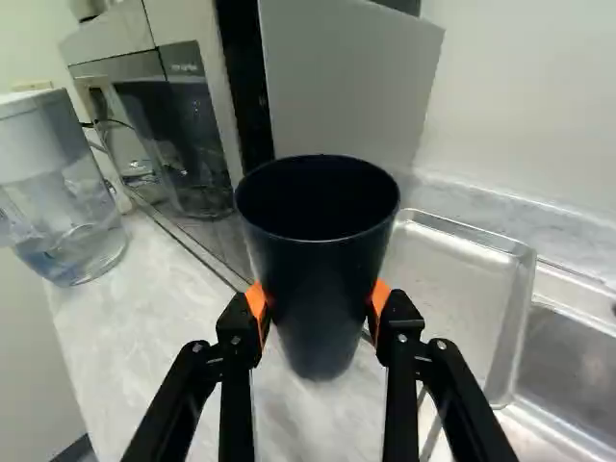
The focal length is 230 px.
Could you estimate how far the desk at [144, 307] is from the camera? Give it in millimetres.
It's 327mm away.

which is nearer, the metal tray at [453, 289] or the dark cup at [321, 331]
The dark cup is in front.

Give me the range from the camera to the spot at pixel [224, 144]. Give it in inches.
Estimated at 6.5in.

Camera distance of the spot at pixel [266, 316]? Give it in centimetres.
That's 14.8cm.

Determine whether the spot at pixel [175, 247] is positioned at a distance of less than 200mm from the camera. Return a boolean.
False

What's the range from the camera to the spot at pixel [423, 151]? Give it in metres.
0.477m, roughly.

